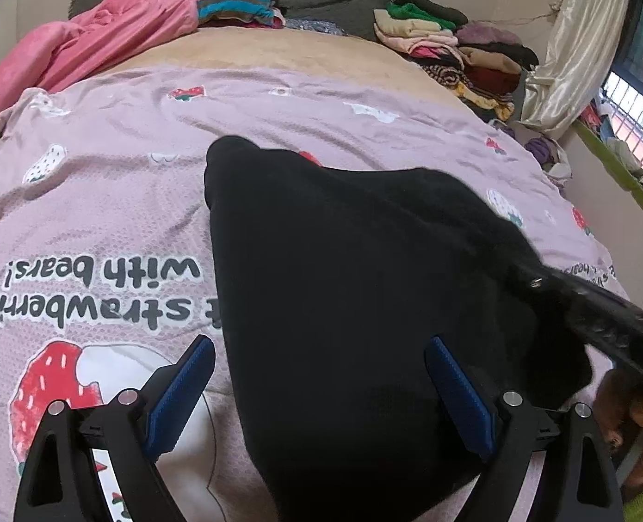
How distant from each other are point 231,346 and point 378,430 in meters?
0.073

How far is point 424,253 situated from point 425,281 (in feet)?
0.068

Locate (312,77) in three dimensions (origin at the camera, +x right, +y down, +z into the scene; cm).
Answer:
(-1.6, -34.4, 45.5)

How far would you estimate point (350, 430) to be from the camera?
9.7 cm

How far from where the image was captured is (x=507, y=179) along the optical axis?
1.344 feet

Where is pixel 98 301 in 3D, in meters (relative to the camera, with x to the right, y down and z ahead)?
(-0.143, 0.025, 0.140)

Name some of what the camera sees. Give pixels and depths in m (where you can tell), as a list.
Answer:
- black garment [347, 303]: 0.130 m
- curtain [583, 39]
- pink strawberry-print blanket [88, 210]: 0.173 m

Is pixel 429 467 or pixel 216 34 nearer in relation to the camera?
pixel 429 467

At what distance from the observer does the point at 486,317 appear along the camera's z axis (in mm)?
149

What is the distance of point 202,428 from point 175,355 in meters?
0.044

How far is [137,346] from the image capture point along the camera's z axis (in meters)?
0.135

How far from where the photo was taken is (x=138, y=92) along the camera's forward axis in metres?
0.298

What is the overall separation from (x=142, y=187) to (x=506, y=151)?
2.183 feet

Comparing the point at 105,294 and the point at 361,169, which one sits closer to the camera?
the point at 105,294

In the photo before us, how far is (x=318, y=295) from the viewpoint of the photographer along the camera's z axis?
12.9cm

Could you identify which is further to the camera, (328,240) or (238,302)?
(328,240)

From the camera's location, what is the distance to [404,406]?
10.4 cm

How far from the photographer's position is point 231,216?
15.2 centimetres
